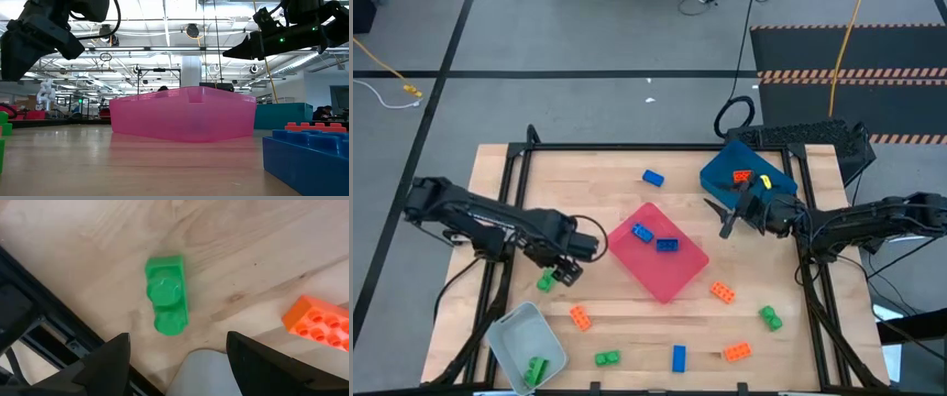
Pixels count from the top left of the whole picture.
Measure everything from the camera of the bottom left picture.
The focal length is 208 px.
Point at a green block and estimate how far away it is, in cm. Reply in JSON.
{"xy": [167, 295], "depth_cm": 15.9}
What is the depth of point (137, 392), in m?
0.27
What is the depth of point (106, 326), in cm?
23.7
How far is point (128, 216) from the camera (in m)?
0.16
